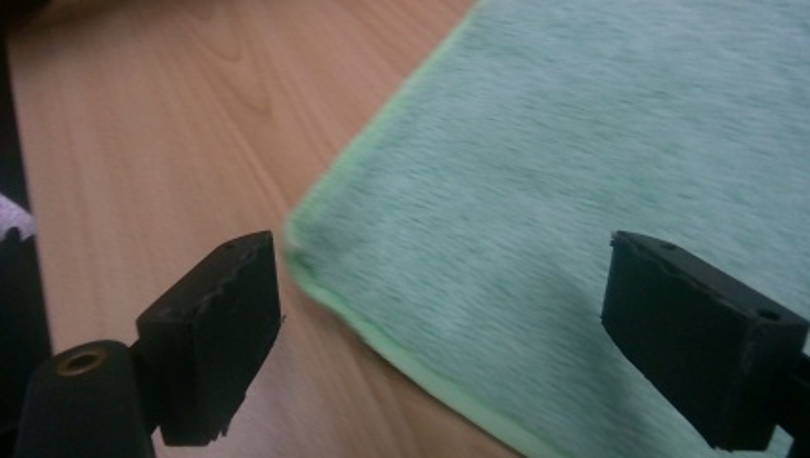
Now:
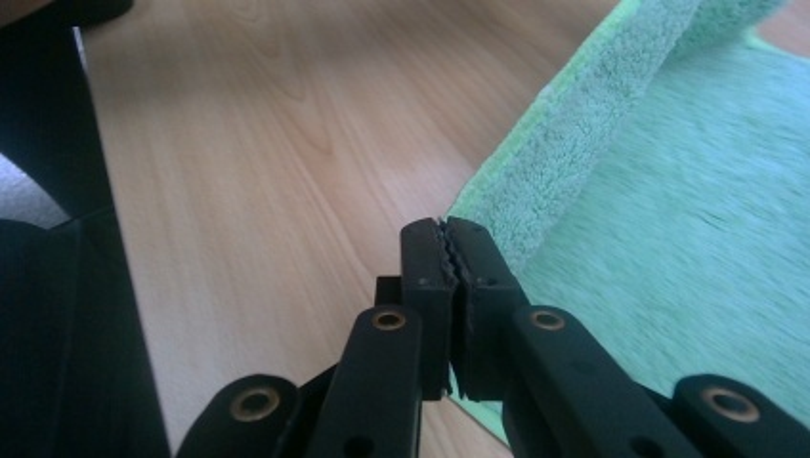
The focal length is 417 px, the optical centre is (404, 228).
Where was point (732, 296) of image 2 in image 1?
[788, 223]
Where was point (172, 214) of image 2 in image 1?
[91, 203]
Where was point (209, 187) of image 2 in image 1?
[132, 168]
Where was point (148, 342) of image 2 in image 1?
[56, 353]
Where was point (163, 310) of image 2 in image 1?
[75, 313]
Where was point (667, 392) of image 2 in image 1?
hidden
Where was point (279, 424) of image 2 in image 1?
on the gripper
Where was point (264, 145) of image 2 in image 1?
[194, 114]
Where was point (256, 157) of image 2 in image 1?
[185, 128]
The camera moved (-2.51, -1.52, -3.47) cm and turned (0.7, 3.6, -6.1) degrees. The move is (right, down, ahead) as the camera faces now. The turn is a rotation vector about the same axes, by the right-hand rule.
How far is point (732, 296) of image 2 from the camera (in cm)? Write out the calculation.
In image 1: (788, 223)
Lens distortion: small
Without the rotation = (788, 223) rotated by (-0.7, -3.6, 6.1) degrees = (741, 266)
Disparity in y = 266 - 296 = -30 px
Pixels from centre = 266 - 228 = 38 px
Depth = (focal length · move down - pixels from centre · move ahead) / disparity = (417 · (-1.52) - 38 · (-3.47)) / (-30) = (-633.84 - (-131.86)) / (-30) = -501.98 / (-30) = 16.7 cm
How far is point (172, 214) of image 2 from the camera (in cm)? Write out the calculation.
In image 1: (91, 203)
Lens distortion: small
Without the rotation = (91, 203) rotated by (-0.7, -3.6, 6.1) degrees = (53, 171)
Disparity in x = 53 - 172 = -119 px
Pixels from centre = 53 - 404 = -351 px
Depth = (focal length · move right - pixels from centre · move ahead) / disparity = (417 · (-2.51) - (-351) · (-3.47)) / (-119) = (-1046.67 - 1217.97) / (-119) = -2264.64 / (-119) = 19.0 cm
